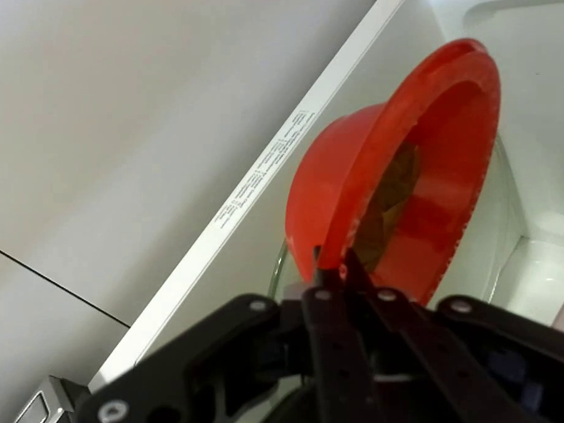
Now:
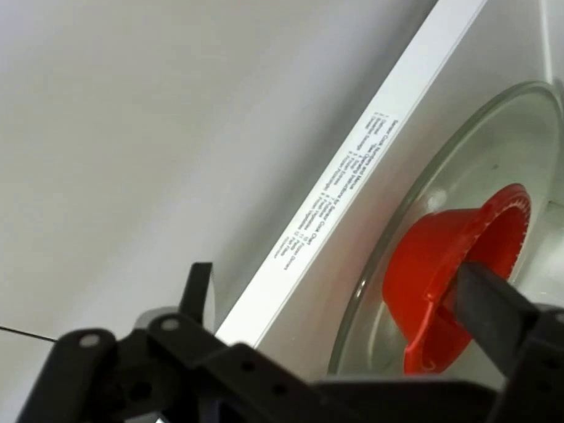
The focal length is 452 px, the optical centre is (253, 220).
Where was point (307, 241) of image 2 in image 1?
[239, 205]
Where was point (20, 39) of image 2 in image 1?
[15, 24]
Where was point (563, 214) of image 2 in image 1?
[535, 247]
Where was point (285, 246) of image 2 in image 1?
[224, 212]
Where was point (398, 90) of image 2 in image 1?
[317, 93]
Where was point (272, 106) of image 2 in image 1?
[215, 103]
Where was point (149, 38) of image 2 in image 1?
[109, 36]
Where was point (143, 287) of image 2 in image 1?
[103, 237]
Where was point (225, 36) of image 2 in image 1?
[170, 42]
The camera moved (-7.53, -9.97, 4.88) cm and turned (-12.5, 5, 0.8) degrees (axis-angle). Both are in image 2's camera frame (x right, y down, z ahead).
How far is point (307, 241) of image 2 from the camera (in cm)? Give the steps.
In image 1: (239, 205)
Lens distortion: small
Corrected for the turn = (239, 205) rotated by (12.5, -5, -0.8) degrees = (197, 104)
Disparity in y = 104 - 241 = -137 px
Pixels from centre = 104 - 220 = -116 px
Depth = (focal length · move down - pixels from centre · move ahead) / disparity = (452 · (-9.97) - (-116) · 4.88) / (-137) = (-4506.44 - (-566.08)) / (-137) = -3940.36 / (-137) = 28.8 cm
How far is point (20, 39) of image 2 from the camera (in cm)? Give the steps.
In image 1: (15, 24)
Lens distortion: small
Corrected for the turn = (15, 24) rotated by (12.5, -5, -0.8) degrees = (-80, -120)
Disparity in y = -120 - 39 = -159 px
Pixels from centre = -120 - 220 = -340 px
Depth = (focal length · move down - pixels from centre · move ahead) / disparity = (452 · (-9.97) - (-340) · 4.88) / (-159) = (-4506.44 - (-1659.2)) / (-159) = -2847.24 / (-159) = 17.9 cm
